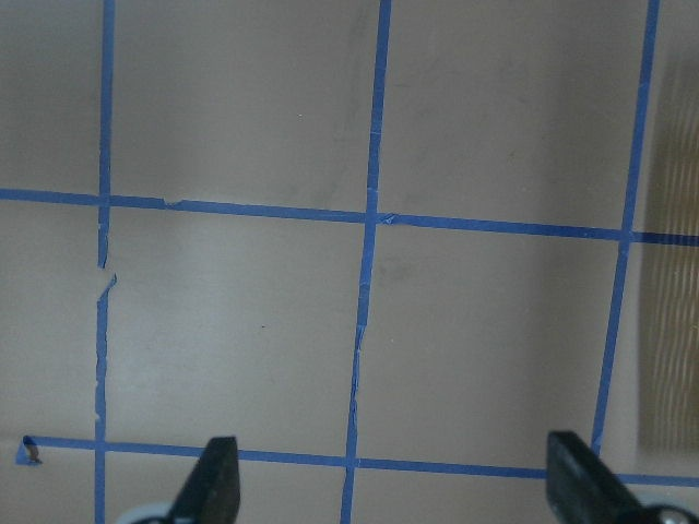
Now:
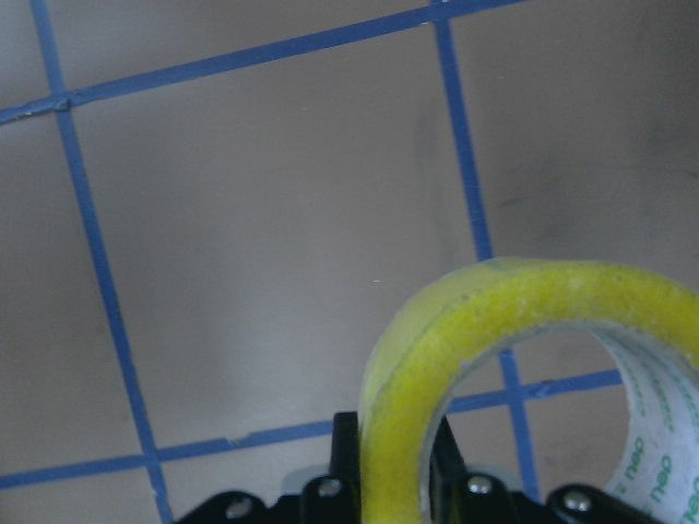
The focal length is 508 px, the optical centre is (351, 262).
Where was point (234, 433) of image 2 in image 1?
[171, 200]
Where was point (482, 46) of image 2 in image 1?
out of view
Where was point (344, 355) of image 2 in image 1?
[265, 162]
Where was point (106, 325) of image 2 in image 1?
[98, 96]
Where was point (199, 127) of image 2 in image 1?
out of view
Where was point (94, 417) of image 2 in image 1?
[70, 162]
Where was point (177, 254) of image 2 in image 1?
[165, 58]
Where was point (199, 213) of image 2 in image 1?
[188, 33]
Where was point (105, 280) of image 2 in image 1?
[107, 62]
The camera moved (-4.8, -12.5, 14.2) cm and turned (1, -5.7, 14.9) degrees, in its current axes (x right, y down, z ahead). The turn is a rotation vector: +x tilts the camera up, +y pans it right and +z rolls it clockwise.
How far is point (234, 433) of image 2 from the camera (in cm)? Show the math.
Match in image 1: (171, 200)
Lens distortion: small
Corrected for the turn = (171, 200) rotated by (-1, 5.7, -14.9) degrees = (217, 251)
Shift in y = 251 − 433 = -182 px
Pixels from centre = 251 − 262 = -11 px
Depth = (focal length × move down − pixels from centre × move ahead) / shift = (508 × (-12.5) − (-11) × 14.2) / (-182) = (-6350 − (-156.2)) / (-182) = -6193.8 / (-182) = 34.0 cm
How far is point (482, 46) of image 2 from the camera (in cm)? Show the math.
Match in image 1: out of view, so can't triangulate
Depth by eye ≈ 30.1 cm
